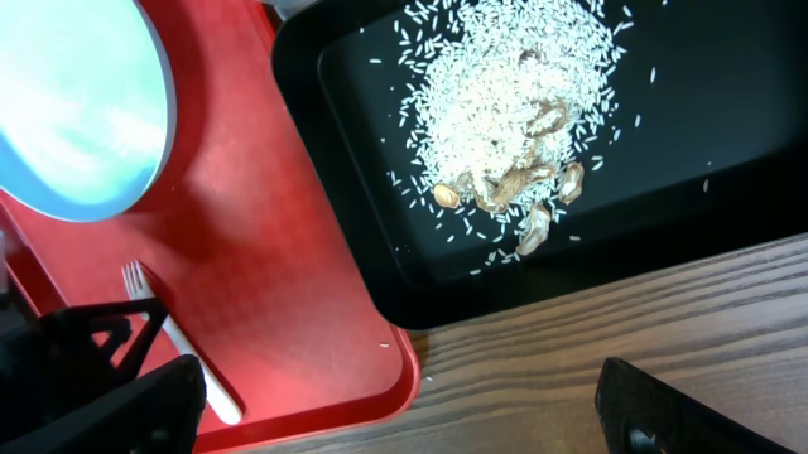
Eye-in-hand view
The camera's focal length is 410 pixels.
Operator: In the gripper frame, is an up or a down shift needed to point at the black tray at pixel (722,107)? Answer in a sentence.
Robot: In gripper coordinates, the vertical direction toward the black tray at pixel (722,107) is up.
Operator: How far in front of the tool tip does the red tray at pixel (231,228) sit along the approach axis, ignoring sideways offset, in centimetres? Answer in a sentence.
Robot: The approach depth from the fingertips to the red tray at pixel (231,228) is about 19.3 cm.
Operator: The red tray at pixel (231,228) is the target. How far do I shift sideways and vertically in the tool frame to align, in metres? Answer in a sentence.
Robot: Aligning the claw with the red tray at pixel (231,228) in the tool frame takes 0.122 m to the left and 0.052 m down.
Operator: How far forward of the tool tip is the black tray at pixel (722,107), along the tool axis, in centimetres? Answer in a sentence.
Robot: Along the gripper's pointing direction, the black tray at pixel (722,107) lies ahead of the fingertips by 14.9 cm.
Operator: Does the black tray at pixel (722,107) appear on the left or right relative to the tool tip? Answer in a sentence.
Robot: To bring the tool in line with the black tray at pixel (722,107), nudge it right.
